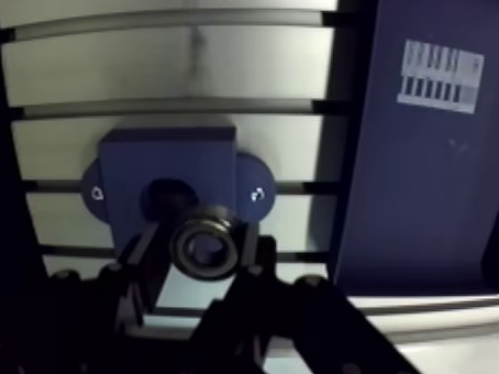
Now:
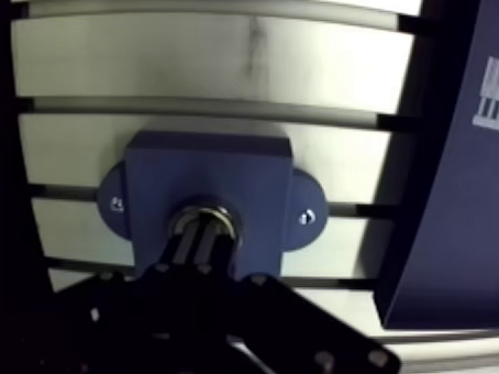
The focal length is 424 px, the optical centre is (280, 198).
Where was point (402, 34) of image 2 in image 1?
[323, 29]
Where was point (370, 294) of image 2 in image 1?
[324, 266]
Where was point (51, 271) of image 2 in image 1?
[44, 257]
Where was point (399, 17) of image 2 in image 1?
[322, 13]
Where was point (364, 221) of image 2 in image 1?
[310, 197]
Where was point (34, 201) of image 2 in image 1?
[28, 196]
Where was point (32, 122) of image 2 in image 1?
[23, 128]
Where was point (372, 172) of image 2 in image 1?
[310, 152]
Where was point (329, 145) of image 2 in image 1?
[271, 131]
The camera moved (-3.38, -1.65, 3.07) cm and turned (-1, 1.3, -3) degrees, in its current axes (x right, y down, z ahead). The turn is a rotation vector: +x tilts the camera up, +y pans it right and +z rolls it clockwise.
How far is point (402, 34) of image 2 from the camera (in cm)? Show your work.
In image 1: (323, 29)
Lens distortion: too large to triangulate
Depth: about 18.0 cm
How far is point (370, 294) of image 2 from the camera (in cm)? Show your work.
In image 1: (324, 266)
Lens distortion: small
Without the rotation = (324, 266) rotated by (1, -1.3, 3) degrees = (311, 260)
Shift in x = 311 - 370 = -59 px
Pixels from centre = 311 - 280 = 31 px
Depth = (focal length * move right - pixels from centre * move ahead) / shift = (424 * (-3.38) - 31 * 3.07) / (-59) = (-1433.12 - 95.17) / (-59) = -1528.29 / (-59) = 25.9 cm
